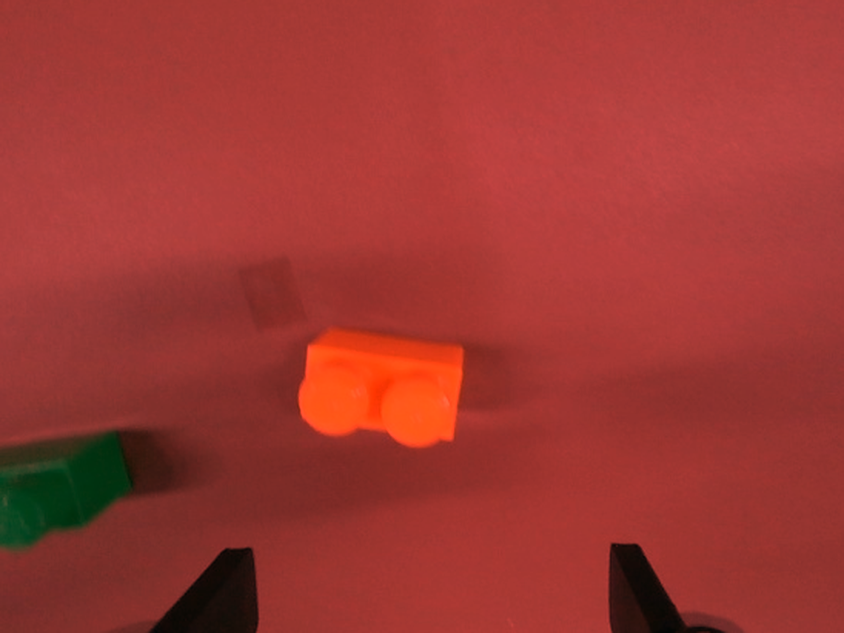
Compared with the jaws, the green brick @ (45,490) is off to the left.
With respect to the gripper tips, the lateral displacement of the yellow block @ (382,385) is 2.6 centimetres left.
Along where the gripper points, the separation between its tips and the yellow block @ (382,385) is 7.9 centimetres.
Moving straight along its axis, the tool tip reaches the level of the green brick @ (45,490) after 6.8 centimetres.
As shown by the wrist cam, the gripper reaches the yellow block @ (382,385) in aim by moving up.
